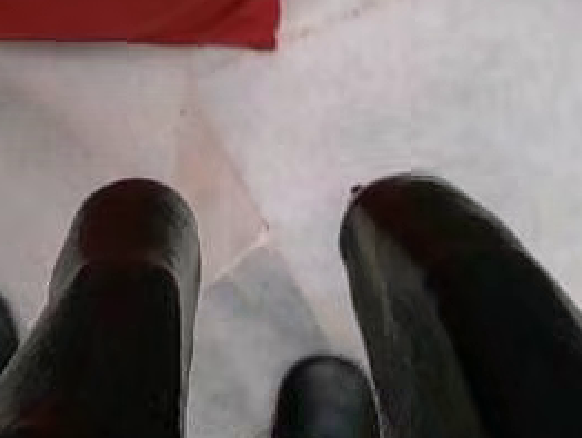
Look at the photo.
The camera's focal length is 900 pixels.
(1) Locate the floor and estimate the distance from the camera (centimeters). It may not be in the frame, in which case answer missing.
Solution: x=483, y=52, 62.2 centimeters
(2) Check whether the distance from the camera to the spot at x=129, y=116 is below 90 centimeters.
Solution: Yes.
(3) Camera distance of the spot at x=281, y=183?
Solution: About 62.4 centimeters.
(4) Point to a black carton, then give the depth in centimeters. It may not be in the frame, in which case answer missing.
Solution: missing
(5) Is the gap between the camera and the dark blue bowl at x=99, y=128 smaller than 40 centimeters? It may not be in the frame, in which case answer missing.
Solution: missing
